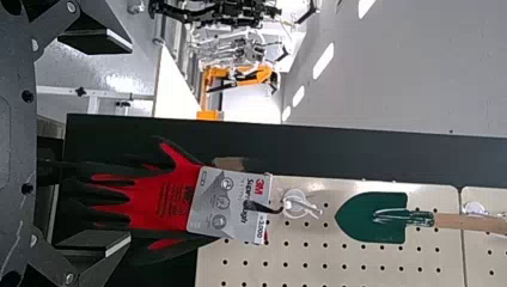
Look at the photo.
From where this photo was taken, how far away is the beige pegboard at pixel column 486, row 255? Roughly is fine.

395mm

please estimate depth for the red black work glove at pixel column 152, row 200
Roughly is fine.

290mm

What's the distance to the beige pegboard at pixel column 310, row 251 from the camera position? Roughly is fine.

379mm

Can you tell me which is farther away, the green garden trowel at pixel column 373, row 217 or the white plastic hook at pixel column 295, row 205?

The white plastic hook

